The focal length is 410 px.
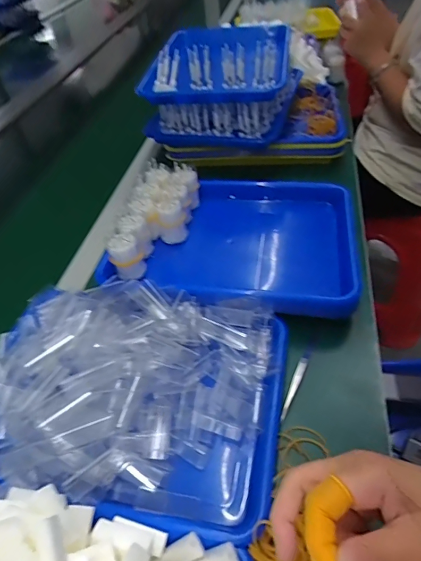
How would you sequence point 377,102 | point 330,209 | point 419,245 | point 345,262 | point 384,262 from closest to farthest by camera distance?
1. point 345,262
2. point 330,209
3. point 377,102
4. point 419,245
5. point 384,262

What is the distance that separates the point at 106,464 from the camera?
1.231ft

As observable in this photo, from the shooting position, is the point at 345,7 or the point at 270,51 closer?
the point at 270,51

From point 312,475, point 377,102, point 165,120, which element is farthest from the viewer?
point 377,102

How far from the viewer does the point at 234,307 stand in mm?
493

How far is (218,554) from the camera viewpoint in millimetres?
315

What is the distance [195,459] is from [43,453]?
0.140 meters

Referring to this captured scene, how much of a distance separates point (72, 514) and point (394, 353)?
1.318m

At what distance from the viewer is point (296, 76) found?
915 millimetres

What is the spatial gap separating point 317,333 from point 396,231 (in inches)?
31.49

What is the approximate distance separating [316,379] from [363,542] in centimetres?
48.3

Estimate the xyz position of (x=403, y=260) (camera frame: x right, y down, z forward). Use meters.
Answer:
(0.602, -0.062, 1.270)

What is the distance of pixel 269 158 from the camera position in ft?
2.578

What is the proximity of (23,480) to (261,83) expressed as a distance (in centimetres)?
63.5

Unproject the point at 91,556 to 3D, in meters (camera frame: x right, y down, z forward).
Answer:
(-0.084, 0.195, 0.288)

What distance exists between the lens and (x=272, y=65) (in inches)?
26.34

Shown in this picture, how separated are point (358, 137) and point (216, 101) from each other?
0.589 m

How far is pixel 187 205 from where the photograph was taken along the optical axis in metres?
0.615

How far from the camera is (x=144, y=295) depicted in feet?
1.541

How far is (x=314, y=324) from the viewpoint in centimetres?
49.7

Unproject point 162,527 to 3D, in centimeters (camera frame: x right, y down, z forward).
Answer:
(-3.9, 20.3, 33.6)

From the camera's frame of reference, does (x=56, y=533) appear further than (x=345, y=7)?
No

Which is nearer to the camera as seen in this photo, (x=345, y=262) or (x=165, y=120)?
(x=345, y=262)
